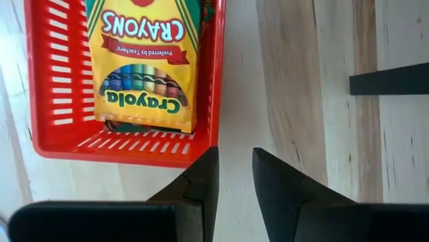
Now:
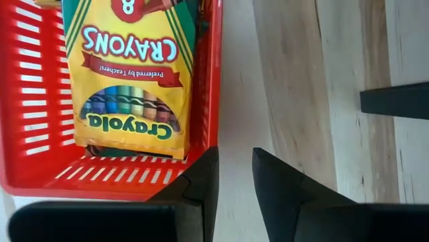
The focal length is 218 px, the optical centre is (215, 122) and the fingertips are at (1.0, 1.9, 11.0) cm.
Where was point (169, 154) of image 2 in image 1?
[178, 128]
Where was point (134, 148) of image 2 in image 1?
[146, 123]
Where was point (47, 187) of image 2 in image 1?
[72, 151]
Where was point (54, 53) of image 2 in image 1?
[79, 37]
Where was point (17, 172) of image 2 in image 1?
[46, 138]
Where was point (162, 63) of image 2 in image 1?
[171, 42]
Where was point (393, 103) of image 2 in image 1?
[380, 83]
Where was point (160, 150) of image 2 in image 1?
[170, 123]
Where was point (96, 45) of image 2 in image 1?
[113, 28]
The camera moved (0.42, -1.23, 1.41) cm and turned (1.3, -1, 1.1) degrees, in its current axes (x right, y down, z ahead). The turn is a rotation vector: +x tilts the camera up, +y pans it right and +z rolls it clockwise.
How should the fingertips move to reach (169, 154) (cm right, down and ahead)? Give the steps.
Match in image 1: (178, 128)
Lens distortion: small
Corrected for the turn = (178, 128) rotated by (-1.3, 1, -1.1) degrees = (182, 134)
Parallax in y = 134 - 154 = -20 px
Pixels from centre = 134 - 122 = 12 px
Depth = (focal length · move down - pixels from centre · move ahead) / parallax = (218 · (-1.23) - 12 · 1.41) / (-20) = (-268.14 - 16.92) / (-20) = -285.06 / (-20) = 14.3 cm
Right of the camera = (x - centre x) · depth / focal length = (169 - 215) · 14.3 / 218 = -3.0 cm
Down from the camera = (y - centre y) · depth / focal length = (154 - 122) · 14.3 / 218 = 2.1 cm
From the fingertips = (right, down, depth) - fingertips = (-3.0, 2.1, 14.3) - (1.0, 1.9, 11.0) = (-4.0, 0.2, 3.3) cm
Would the fingertips close on that exact spot? no
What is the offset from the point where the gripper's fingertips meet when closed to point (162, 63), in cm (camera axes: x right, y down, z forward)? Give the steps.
Match in image 1: (171, 42)
Lens distortion: small
Corrected for the turn = (171, 42) rotated by (-1.3, 1, -1.1) degrees = (174, 49)
Parallax in y = 49 - 63 = -14 px
Pixels from centre = 49 - 122 = -73 px
Depth = (focal length · move down - pixels from centre · move ahead) / parallax = (218 · (-1.23) - (-73) · 1.41) / (-14) = (-268.14 - (-102.93)) / (-14) = -165.21 / (-14) = 11.8 cm
Right of the camera = (x - centre x) · depth / focal length = (162 - 215) · 11.8 / 218 = -2.9 cm
Down from the camera = (y - centre y) · depth / focal length = (63 - 122) · 11.8 / 218 = -3.2 cm
From the fingertips = (right, down, depth) - fingertips = (-2.9, -3.2, 11.8) - (1.0, 1.9, 11.0) = (-3.9, -5.1, 0.8) cm
Would the fingertips close on that exact spot? no
